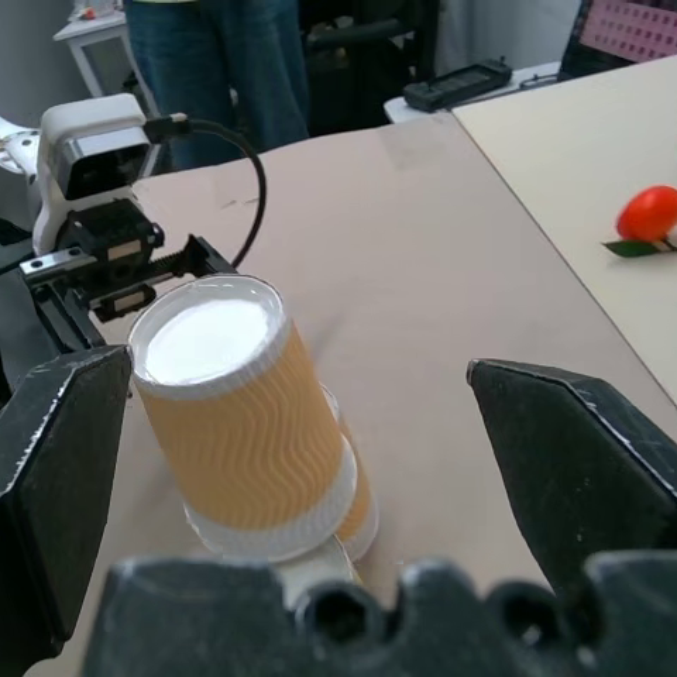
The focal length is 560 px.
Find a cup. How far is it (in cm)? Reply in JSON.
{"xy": [260, 457], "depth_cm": 19.3}
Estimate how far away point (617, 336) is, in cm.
34.7
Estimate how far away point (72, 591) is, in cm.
7.0
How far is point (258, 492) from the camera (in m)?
0.199
